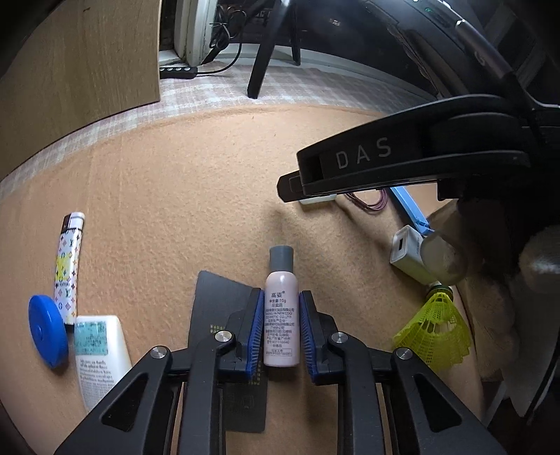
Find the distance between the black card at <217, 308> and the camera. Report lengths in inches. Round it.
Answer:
About 5 inches
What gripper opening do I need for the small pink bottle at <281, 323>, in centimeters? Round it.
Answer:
About 2 centimeters
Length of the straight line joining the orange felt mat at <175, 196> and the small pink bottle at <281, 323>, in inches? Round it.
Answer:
About 5 inches
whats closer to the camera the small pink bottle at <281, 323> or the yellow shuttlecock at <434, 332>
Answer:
The small pink bottle
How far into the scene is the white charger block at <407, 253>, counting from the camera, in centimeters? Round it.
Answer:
About 15 centimeters
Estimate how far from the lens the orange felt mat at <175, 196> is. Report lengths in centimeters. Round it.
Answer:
About 14 centimeters
